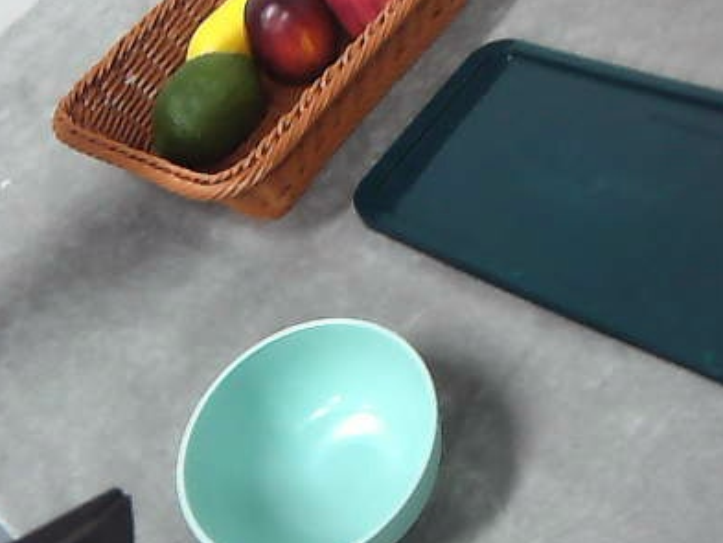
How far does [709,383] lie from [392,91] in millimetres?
301

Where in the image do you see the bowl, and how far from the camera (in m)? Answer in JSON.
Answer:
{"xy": [311, 446], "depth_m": 0.410}

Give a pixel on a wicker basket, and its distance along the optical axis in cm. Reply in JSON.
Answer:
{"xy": [273, 188], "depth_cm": 50.6}

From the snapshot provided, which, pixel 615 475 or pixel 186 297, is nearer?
pixel 615 475

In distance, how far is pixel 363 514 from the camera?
1.247 ft

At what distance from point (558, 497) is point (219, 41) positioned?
391 millimetres

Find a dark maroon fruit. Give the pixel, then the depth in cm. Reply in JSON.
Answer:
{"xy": [289, 26], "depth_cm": 55.1}

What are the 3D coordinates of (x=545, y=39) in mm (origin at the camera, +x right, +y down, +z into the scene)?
(122, -153, 549)

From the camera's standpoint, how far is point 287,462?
0.41 metres

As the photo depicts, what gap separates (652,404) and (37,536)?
12.50 inches

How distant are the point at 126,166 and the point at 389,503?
27.2 cm

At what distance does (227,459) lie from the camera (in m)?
0.39

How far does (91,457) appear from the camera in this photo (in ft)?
1.54

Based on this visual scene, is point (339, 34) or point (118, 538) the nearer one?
point (118, 538)

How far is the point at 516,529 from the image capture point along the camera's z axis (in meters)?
0.36

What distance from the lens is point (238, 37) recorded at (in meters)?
0.59

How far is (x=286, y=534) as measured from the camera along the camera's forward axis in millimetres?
376

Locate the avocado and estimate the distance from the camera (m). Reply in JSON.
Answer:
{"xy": [210, 105], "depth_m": 0.535}

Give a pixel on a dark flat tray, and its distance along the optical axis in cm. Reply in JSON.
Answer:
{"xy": [642, 197], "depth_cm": 43.9}

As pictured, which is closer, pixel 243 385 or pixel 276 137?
pixel 243 385

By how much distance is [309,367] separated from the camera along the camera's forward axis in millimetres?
402

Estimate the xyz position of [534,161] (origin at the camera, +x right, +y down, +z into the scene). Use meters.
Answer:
(0.101, -0.065, 0.484)

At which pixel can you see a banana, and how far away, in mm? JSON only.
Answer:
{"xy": [229, 23], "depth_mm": 590}
